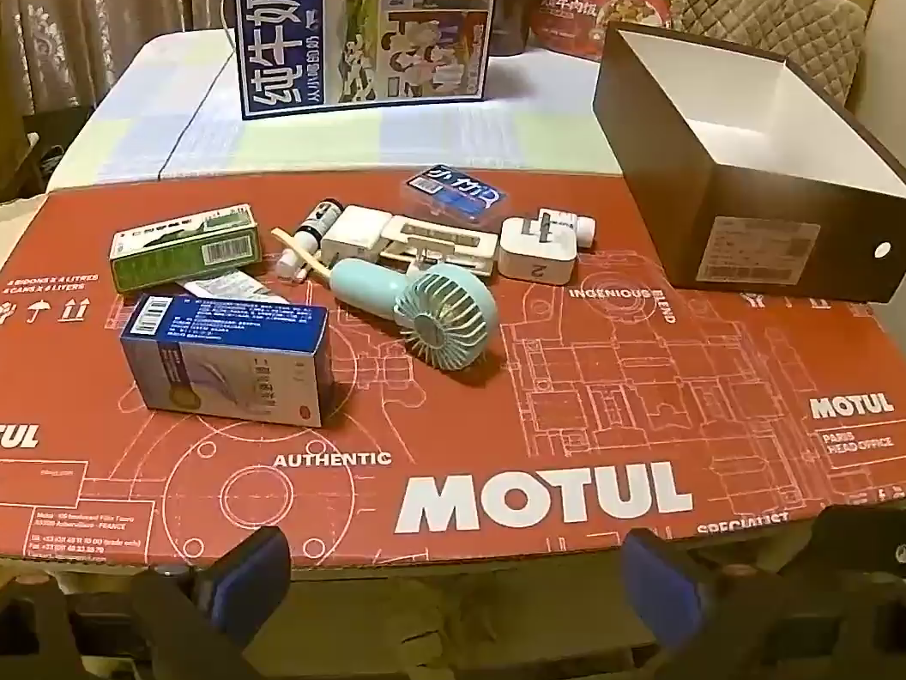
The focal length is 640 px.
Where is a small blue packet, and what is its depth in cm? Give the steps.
Location: (455, 191)
Endpoints: (409, 179), (504, 214)
Size in pixels = √((504 - 409)² + (214 - 179)²) = 101 px
Physical size ≈ 8.6 cm
Distance = focal length × physical size / size in pixels = 640 × 8.6 / 101 = 54.5 cm
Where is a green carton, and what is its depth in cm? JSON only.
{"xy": [187, 249], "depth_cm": 43.1}
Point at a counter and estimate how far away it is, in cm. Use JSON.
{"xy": [337, 129], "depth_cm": 62.9}
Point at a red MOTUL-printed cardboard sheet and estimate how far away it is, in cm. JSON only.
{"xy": [560, 386], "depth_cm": 41.7}
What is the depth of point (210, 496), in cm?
33.9
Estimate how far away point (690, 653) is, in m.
0.073
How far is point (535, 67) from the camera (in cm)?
78.9
